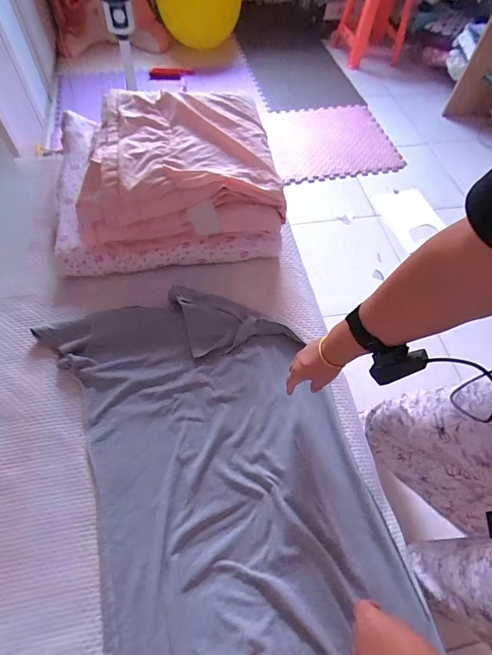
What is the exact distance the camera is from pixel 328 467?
660mm

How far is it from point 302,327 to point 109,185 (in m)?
0.533

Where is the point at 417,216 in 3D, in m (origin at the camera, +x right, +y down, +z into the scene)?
(0.874, -0.567, 1.803)

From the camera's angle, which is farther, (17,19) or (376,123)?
(376,123)

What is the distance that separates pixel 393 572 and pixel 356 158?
2.025m

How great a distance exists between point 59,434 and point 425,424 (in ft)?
2.352

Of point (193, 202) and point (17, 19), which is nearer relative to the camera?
point (193, 202)

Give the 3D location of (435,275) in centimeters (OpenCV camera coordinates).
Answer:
(19.6, -5.4, 36.9)

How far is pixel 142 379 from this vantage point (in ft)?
2.424

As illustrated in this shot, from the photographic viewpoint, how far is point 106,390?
0.724 meters

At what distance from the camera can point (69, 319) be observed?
30.43 inches

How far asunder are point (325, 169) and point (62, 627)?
206.9 centimetres

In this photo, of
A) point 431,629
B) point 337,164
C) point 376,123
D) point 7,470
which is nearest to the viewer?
point 431,629

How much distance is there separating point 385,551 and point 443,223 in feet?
5.526

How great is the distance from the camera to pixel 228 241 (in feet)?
2.877

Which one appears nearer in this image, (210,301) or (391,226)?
(210,301)

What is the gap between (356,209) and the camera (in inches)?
71.05

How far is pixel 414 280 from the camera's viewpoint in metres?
0.379

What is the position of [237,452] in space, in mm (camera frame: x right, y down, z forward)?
(-17, 238, 676)

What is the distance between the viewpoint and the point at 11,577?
0.577m

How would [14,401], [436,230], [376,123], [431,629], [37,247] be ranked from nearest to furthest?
[431,629], [14,401], [37,247], [436,230], [376,123]

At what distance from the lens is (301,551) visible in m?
0.598

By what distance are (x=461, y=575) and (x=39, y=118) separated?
105.92 inches
